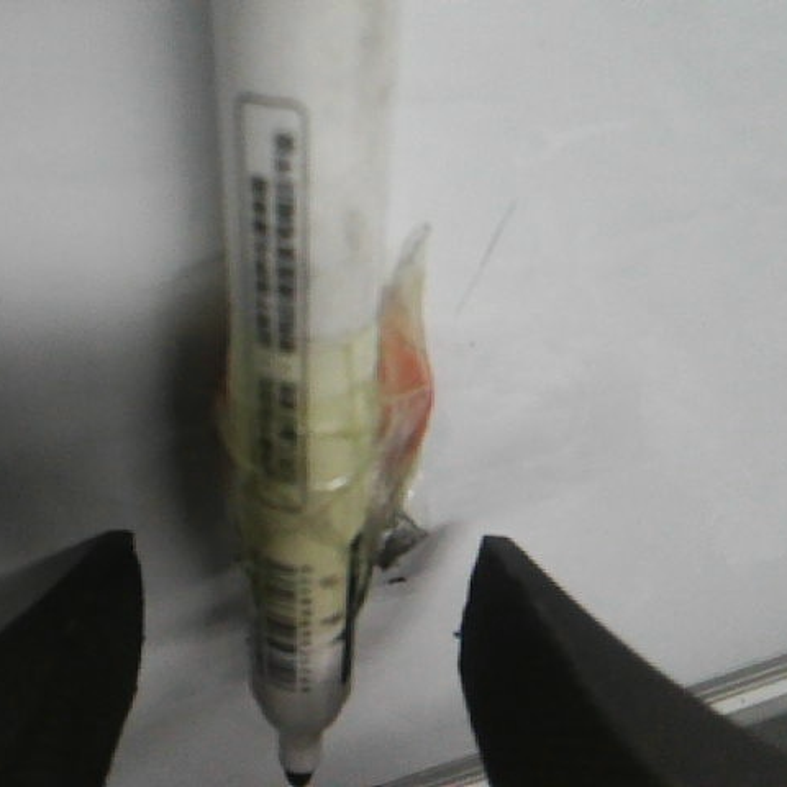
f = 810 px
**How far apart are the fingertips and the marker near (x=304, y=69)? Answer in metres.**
Around 0.077 m

